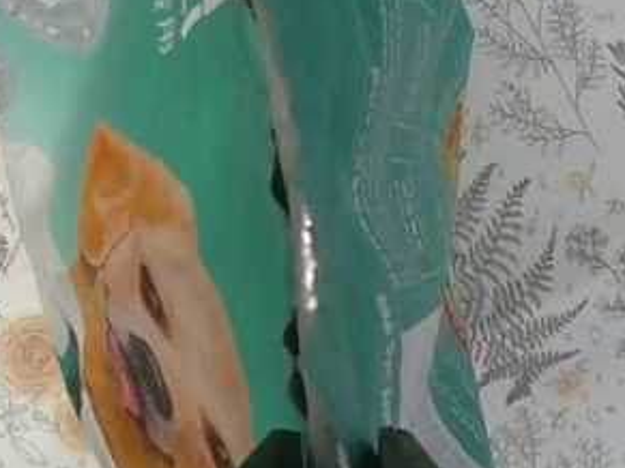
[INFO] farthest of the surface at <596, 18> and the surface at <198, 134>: surface at <596, 18>
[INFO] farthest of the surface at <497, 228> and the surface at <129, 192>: surface at <497, 228>
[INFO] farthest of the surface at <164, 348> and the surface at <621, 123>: surface at <621, 123>
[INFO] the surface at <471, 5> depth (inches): 19.1
